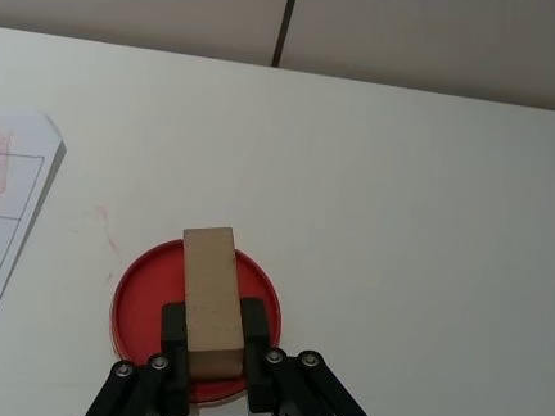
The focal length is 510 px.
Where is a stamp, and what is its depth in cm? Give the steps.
Position in the image: (213, 297)
Opposite edges: (209, 227), (217, 379)
Size in the image = √((217 - 209)² + (379 - 227)²) = 152 px
Real size ≈ 5.1 cm
Depth = focal length × real size / size in the image = 510 × 5.1 / 152 = 17.1 cm
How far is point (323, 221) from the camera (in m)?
0.24
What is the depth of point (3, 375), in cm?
18.4
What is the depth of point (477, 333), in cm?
21.5
